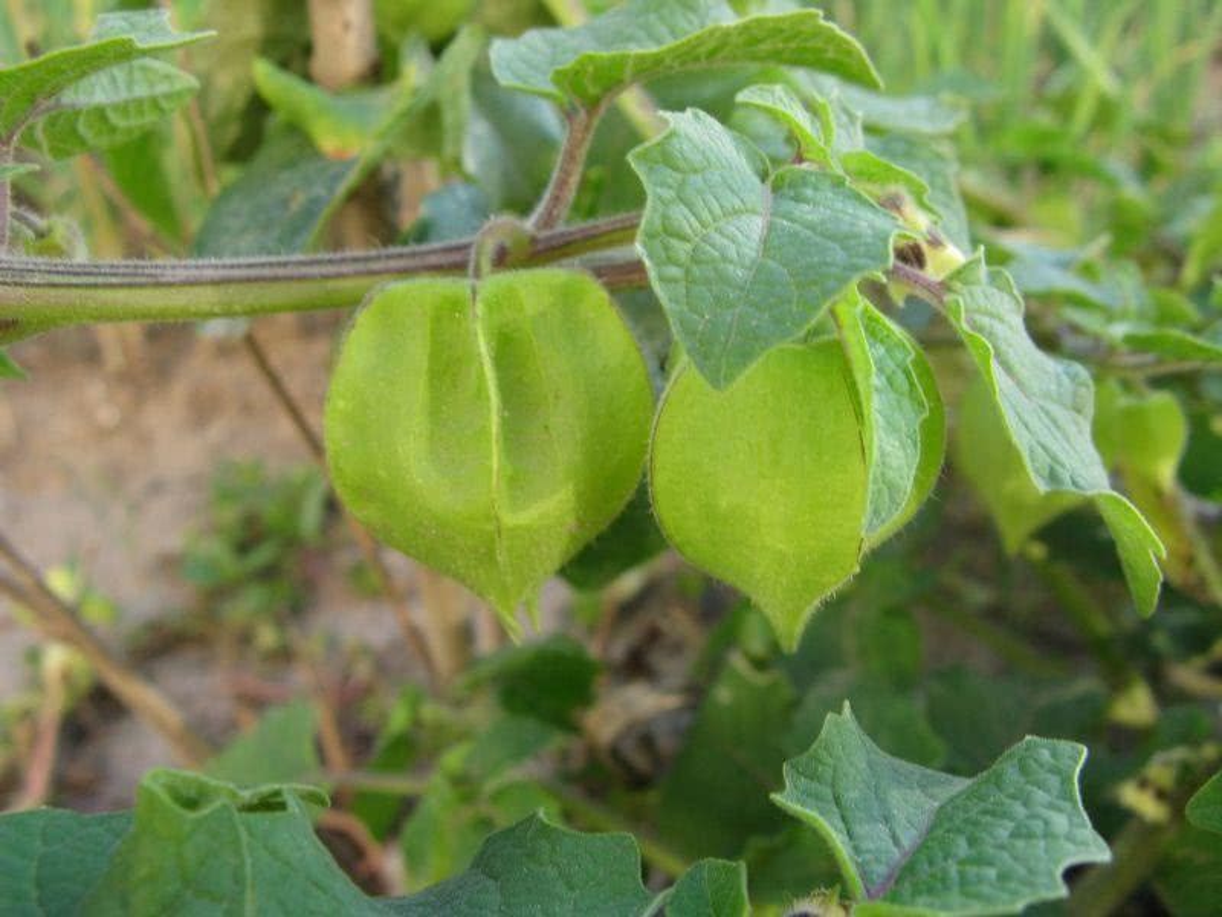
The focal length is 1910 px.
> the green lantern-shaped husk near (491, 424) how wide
3.4 cm
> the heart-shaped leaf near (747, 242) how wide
2.1 cm
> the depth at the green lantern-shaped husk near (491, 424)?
19.6 cm
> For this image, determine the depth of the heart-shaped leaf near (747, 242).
17.3 cm
